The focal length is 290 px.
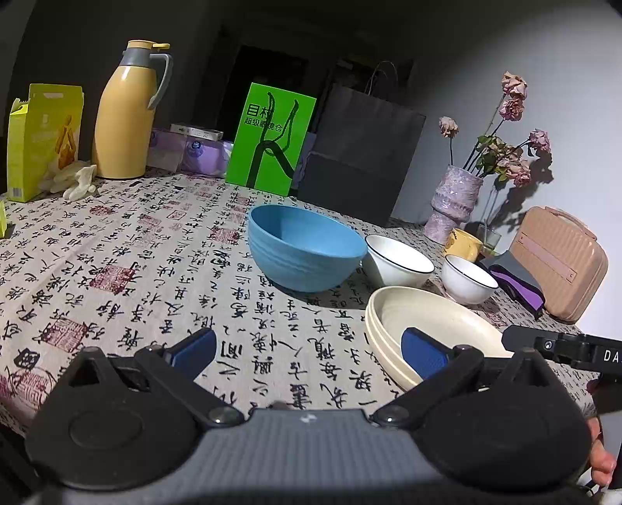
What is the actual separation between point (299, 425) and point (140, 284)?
0.278m

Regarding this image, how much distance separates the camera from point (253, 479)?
4.0 centimetres

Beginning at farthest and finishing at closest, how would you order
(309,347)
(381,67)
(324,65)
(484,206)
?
(324,65)
(381,67)
(484,206)
(309,347)

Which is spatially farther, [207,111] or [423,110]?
[207,111]

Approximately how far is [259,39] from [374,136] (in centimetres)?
417.7

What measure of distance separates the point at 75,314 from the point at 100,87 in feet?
10.480

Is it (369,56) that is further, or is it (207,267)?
(369,56)

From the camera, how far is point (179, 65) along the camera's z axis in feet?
7.147

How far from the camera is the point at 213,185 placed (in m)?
0.662

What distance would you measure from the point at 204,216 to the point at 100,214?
0.187 metres

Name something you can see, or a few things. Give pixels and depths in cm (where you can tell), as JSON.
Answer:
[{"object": "white bowls", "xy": [397, 264], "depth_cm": 38.0}, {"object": "cream plate", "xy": [428, 315], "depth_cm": 36.9}, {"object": "calligraphy-print cloth", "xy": [117, 253], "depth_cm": 30.2}, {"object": "pink case", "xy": [560, 264]}, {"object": "blue bowl", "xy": [303, 253], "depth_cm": 29.1}]

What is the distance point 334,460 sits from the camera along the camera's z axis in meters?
0.045

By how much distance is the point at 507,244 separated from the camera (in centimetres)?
96.0

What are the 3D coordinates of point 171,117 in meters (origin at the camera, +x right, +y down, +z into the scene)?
(-1.450, -1.483, 2.539)

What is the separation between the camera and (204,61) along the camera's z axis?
2.771 m

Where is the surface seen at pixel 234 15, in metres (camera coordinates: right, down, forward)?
(-1.029, -3.335, 2.844)

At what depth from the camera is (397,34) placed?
2.493 meters

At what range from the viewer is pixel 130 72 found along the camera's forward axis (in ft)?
1.427
